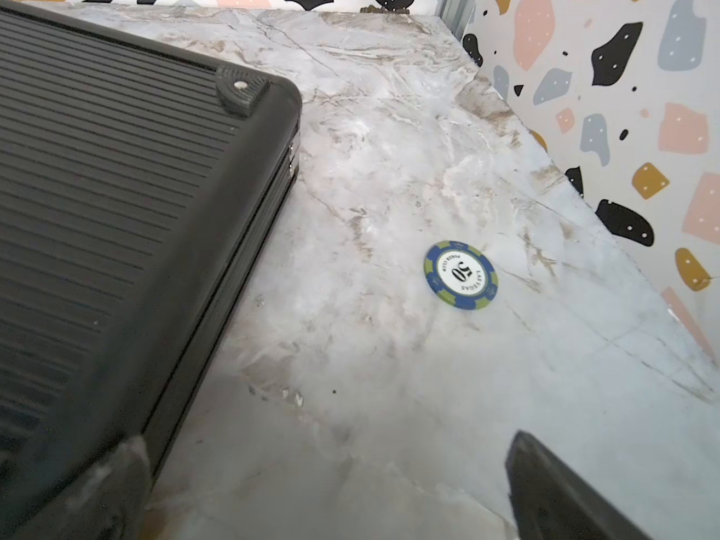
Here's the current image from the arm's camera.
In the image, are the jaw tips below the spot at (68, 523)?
no
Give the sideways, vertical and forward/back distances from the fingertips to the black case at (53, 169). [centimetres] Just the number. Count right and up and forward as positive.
[-9.6, 5.2, 6.2]
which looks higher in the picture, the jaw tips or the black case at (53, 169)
the black case at (53, 169)
